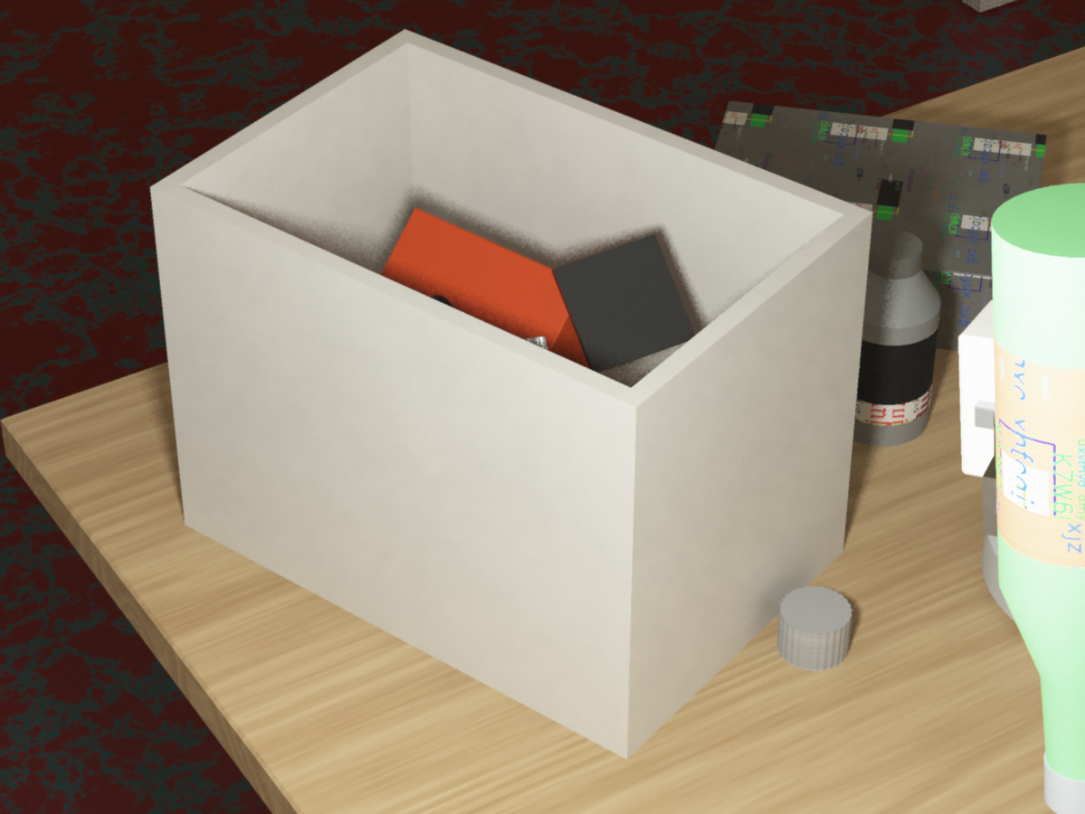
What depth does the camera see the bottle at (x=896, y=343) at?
Depth: 1.52 m.

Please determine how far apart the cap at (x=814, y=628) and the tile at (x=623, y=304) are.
Roughly 0.19 m.

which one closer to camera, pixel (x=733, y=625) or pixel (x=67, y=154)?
It looks like pixel (x=733, y=625) is nearer.

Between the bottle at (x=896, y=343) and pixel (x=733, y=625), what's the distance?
That's roughly 0.21 m.

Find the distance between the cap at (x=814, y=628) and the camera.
Roughly 1.40 m from the viewpoint.

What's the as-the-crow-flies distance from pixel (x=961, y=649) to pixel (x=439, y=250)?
I get 0.34 m.

